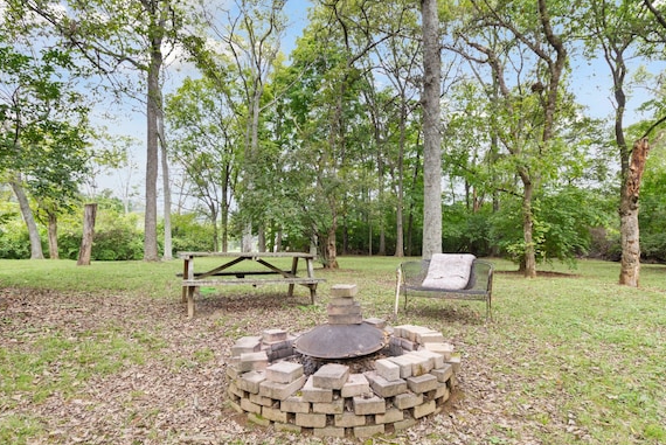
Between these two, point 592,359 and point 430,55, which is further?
point 430,55

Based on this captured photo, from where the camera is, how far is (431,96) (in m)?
6.39

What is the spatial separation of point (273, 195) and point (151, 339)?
5.79 meters

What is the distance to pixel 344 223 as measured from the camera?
57.3 ft

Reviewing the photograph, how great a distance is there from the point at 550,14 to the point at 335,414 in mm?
9944

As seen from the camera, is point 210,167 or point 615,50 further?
point 210,167

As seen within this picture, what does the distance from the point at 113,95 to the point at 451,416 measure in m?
7.27

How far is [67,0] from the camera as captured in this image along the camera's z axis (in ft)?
17.8

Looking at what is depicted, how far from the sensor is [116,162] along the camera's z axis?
16.5m

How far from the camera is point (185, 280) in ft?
13.7

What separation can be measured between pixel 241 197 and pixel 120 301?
4.82 metres

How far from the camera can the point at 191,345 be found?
132 inches

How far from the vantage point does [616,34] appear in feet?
27.4

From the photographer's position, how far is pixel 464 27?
1006 centimetres

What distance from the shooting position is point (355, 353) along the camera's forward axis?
234 cm

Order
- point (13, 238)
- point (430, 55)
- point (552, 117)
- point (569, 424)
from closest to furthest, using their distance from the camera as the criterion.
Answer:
point (569, 424) < point (430, 55) < point (552, 117) < point (13, 238)

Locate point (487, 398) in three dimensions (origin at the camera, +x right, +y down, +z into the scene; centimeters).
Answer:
(107, 122, 231)

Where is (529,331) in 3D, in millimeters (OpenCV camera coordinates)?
(2251, 1241, 3809)

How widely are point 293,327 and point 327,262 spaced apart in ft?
22.0

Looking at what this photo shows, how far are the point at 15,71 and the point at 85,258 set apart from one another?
686 cm

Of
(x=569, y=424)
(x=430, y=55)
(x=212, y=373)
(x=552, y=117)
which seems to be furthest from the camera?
(x=552, y=117)

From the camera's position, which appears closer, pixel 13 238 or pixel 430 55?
pixel 430 55

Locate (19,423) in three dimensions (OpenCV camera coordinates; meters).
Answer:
(-1.92, 1.23, 2.09)
